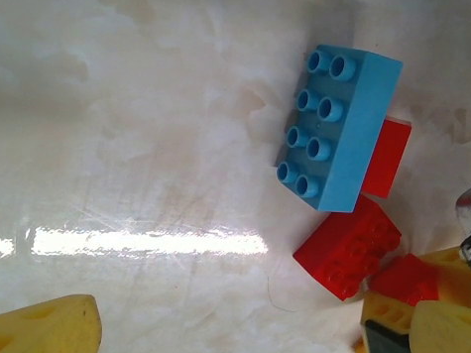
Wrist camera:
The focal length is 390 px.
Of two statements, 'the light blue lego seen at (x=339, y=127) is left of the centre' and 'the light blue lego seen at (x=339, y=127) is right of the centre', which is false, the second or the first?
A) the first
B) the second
A
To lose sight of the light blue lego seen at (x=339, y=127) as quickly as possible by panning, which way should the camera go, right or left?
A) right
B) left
B
